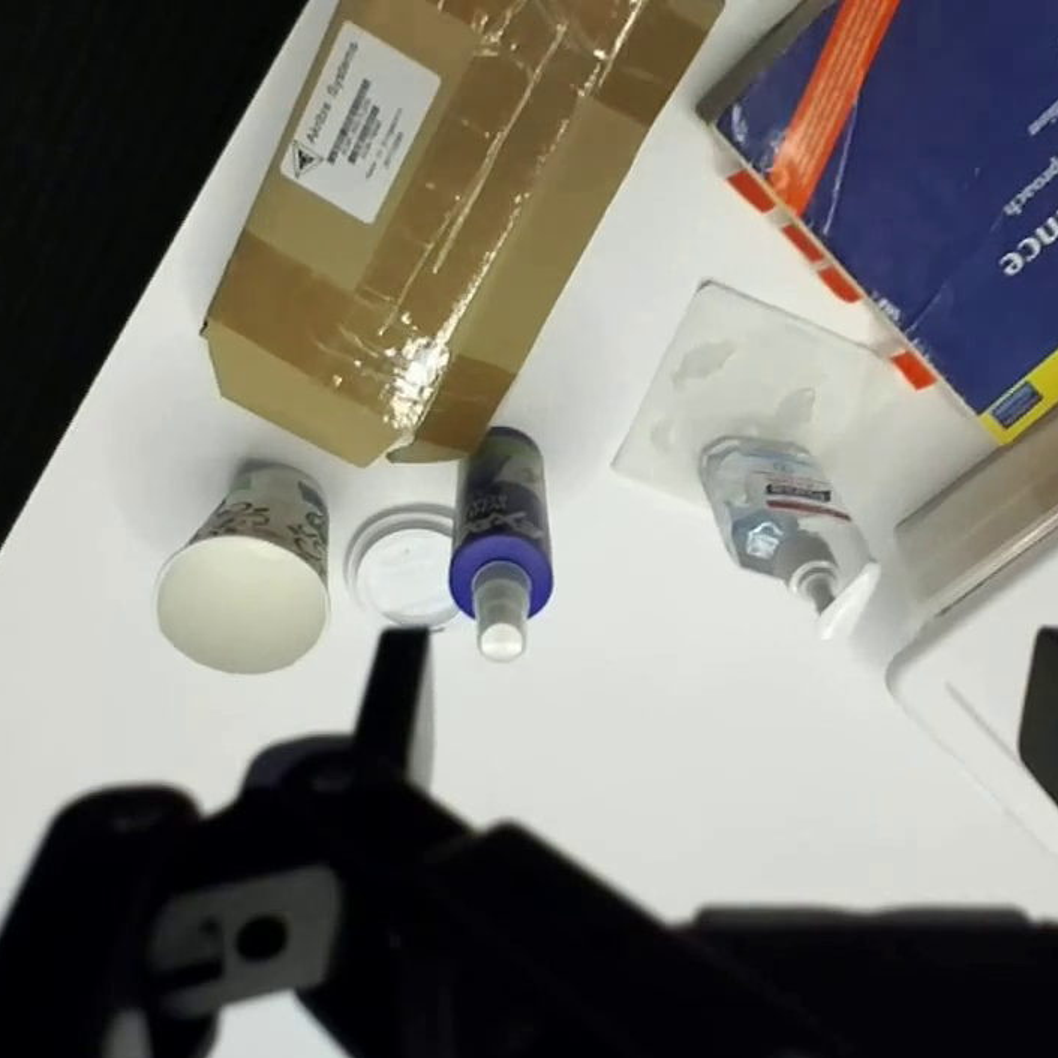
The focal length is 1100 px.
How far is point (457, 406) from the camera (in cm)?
57.9
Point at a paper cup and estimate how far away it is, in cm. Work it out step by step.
Position in the image: (246, 582)
Edge pixels: (201, 528), (323, 629)
Size in pixels = √((323 - 201)² + (629 - 528)²) = 158 px
Actual size ≈ 8.0 cm
Depth = focal length × actual size / size in pixels = 1100 × 8.0 / 158 = 55.7 cm
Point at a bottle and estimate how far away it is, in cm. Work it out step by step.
Position in the image: (499, 556)
Edge pixels: (454, 544), (549, 544)
Size in pixels = 549 - 454 = 95 px
Actual size ≈ 4.5 cm
Depth = focal length × actual size / size in pixels = 1100 × 4.5 / 95 = 52.1 cm
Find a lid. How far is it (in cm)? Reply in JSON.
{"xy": [399, 549], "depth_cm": 65.9}
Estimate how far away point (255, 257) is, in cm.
54.2
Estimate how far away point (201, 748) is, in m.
0.742
